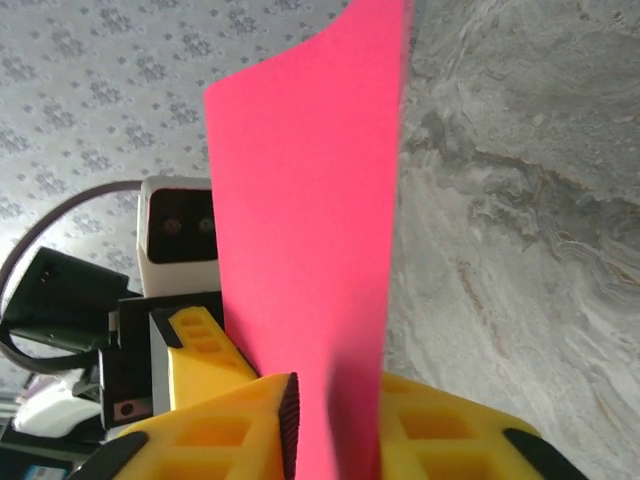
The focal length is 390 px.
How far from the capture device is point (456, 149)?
46.1 cm

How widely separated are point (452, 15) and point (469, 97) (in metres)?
0.170

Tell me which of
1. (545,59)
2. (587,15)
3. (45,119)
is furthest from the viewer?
(45,119)

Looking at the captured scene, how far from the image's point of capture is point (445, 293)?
16.62 inches

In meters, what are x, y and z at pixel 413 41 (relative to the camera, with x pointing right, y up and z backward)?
(0.158, 0.341, -0.665)

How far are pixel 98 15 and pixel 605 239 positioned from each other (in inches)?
30.00

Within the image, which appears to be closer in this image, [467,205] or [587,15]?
[587,15]

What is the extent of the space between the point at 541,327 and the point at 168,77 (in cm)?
67.1

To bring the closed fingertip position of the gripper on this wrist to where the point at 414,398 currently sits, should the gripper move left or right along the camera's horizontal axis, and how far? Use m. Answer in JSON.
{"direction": "right", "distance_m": 0.017}

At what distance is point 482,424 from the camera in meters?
0.064

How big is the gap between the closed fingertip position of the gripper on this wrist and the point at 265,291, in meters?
0.042

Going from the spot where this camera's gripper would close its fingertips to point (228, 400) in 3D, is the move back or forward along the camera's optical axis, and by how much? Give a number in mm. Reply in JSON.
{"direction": "back", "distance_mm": 18}

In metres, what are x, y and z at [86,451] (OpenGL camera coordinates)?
(-0.275, -0.247, -0.453)

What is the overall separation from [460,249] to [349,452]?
0.360 meters

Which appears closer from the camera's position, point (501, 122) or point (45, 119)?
point (501, 122)

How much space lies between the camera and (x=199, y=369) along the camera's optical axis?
0.489 feet

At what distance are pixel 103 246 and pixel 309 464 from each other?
73.6 centimetres

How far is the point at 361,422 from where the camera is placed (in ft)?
0.243

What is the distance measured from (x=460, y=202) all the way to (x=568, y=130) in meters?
0.140

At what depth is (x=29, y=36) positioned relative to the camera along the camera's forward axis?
0.622m

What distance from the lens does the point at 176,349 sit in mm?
155

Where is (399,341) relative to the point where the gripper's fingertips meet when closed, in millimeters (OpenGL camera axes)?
(99, -94, -407)

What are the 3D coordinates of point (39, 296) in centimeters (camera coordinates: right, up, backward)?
(-17.1, -3.4, -23.5)

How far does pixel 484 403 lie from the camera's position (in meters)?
0.332

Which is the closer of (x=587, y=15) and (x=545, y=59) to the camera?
(x=587, y=15)

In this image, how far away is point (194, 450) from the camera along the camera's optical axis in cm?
5.9

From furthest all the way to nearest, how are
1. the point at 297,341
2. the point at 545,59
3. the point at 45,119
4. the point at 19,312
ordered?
the point at 45,119 > the point at 545,59 > the point at 19,312 > the point at 297,341
